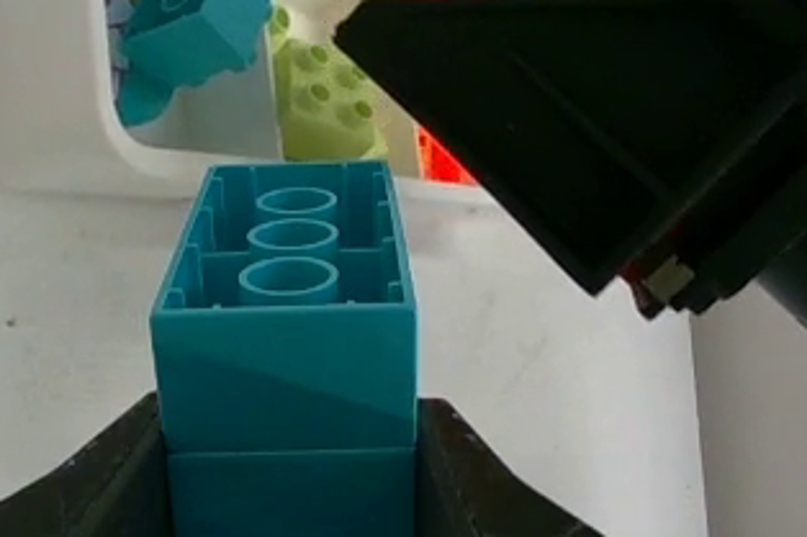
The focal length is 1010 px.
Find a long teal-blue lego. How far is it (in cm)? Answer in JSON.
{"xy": [286, 301], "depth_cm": 12.7}
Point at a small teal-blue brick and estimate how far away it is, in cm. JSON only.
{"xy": [327, 510], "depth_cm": 13.2}
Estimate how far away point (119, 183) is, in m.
0.27
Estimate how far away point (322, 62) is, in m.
0.32
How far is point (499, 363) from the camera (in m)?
0.51
